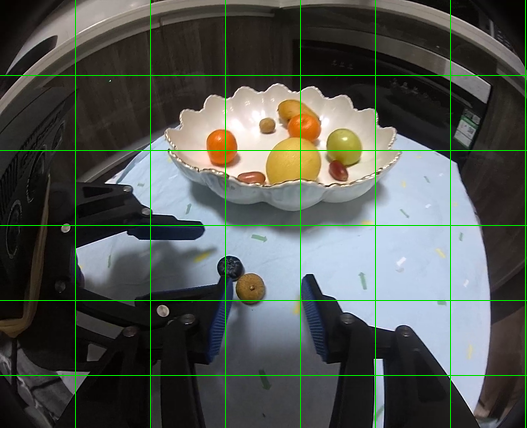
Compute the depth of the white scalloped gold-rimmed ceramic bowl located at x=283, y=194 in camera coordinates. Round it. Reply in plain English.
The white scalloped gold-rimmed ceramic bowl located at x=283, y=194 has a depth from the camera of 14 cm.

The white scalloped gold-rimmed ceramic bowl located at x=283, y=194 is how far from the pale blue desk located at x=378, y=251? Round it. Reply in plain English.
The vector from the pale blue desk located at x=378, y=251 to the white scalloped gold-rimmed ceramic bowl located at x=283, y=194 has a length of 11 cm.

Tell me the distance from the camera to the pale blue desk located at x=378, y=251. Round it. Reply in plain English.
The pale blue desk located at x=378, y=251 has a depth from the camera of 17 cm.

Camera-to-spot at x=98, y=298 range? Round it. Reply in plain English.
The z-distance from the camera to the spot at x=98, y=298 is 7 cm.

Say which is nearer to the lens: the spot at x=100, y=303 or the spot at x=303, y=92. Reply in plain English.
In this photo, of the spot at x=100, y=303 and the spot at x=303, y=92, the one closer to the camera is the spot at x=100, y=303.

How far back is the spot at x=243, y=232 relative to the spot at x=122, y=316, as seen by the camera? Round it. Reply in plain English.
From the viewpoint, the spot at x=243, y=232 is farther than the spot at x=122, y=316 by approximately 12 cm.

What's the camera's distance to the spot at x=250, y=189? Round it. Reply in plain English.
Relative to the camera, the spot at x=250, y=189 sits at a depth of 15 cm.

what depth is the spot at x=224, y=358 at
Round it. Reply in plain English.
In this image, the depth of the spot at x=224, y=358 is roughly 12 cm.

